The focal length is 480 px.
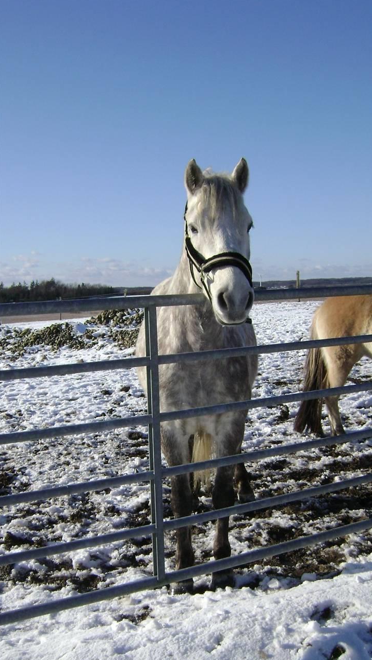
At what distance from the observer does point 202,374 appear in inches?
108

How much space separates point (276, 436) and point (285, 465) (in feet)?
2.41

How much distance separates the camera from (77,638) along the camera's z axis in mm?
2039

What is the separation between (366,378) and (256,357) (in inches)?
187

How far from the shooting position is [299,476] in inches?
167

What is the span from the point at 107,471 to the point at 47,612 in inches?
101

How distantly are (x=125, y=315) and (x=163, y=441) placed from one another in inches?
434

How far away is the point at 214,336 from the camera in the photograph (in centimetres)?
277

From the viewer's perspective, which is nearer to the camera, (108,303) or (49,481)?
(108,303)

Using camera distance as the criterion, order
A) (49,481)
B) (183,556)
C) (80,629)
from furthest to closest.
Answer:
1. (49,481)
2. (183,556)
3. (80,629)

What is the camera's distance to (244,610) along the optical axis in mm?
2141

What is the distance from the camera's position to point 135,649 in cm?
188

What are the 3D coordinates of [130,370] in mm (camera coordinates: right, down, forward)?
(-1015, 742, 8701)

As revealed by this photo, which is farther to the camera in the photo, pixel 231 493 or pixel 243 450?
pixel 243 450

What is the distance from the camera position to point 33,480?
4.39 m

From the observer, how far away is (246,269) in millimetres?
2169

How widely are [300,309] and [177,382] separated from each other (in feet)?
48.9

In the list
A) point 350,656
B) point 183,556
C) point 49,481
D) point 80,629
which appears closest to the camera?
point 350,656

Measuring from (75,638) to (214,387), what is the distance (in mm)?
1391

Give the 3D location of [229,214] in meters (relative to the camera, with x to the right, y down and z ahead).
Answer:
(0.21, -0.57, 2.33)

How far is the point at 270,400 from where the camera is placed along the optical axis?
7.91 feet

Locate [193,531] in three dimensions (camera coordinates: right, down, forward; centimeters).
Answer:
(6, 146, 344)

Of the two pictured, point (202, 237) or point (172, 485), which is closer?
point (202, 237)
